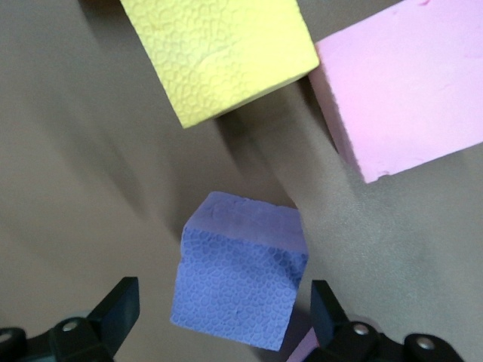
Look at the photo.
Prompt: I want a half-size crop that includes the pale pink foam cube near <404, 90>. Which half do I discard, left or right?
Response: left

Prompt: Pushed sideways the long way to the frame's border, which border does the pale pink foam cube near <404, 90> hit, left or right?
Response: left

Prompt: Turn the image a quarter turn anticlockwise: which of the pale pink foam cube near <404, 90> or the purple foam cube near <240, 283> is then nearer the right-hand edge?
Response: the purple foam cube

